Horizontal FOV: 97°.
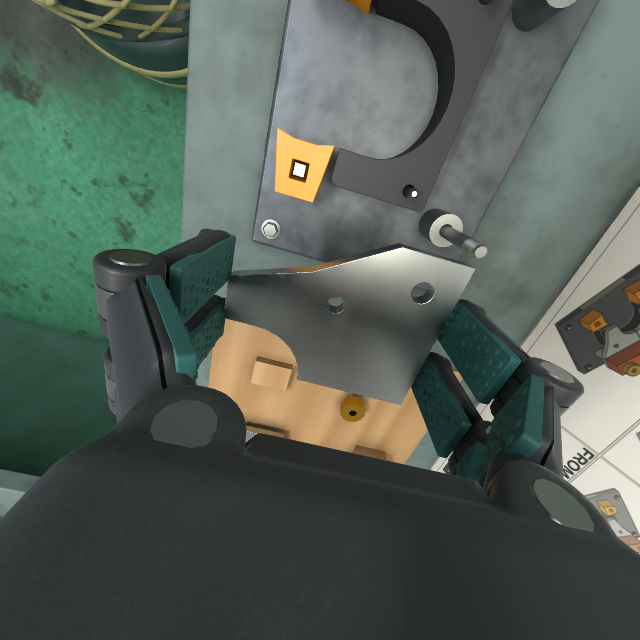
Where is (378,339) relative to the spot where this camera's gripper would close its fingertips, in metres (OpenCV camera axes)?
(0.022, 0.008, 0.003)

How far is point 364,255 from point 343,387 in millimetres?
68

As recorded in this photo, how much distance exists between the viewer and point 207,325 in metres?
0.113

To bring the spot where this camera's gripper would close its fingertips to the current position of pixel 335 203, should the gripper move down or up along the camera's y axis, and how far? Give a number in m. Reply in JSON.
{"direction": "up", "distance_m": 0.089}

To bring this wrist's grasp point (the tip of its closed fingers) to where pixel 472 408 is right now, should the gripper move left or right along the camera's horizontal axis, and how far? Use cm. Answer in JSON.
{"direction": "right", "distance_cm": 5.4}

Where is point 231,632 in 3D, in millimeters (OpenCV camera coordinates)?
(-7, 24, 22)

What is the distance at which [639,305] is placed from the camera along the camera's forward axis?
0.703ft

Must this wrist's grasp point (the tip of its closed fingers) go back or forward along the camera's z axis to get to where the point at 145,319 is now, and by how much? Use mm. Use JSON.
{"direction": "back", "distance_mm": 72}

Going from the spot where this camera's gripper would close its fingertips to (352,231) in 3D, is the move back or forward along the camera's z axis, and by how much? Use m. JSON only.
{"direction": "forward", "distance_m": 0.094}

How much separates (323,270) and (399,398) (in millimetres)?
79

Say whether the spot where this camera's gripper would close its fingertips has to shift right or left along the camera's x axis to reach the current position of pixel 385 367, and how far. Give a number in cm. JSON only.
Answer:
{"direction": "right", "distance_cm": 2.7}

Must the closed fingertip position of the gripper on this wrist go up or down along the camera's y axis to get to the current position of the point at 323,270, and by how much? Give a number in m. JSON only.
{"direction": "up", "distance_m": 0.022}

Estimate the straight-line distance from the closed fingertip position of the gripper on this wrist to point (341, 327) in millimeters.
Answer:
5

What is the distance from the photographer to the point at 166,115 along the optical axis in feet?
3.004

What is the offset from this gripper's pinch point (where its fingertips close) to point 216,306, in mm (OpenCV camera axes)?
(-51, -7, -6)

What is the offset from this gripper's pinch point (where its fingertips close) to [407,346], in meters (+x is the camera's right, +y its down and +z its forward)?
(0.036, 0.011, 0.004)

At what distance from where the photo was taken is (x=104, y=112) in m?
0.919

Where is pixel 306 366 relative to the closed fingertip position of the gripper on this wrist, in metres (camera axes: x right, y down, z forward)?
(-0.012, 0.022, 0.012)

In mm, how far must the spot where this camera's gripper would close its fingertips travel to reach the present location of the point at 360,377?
34

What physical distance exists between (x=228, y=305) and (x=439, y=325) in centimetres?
9.6
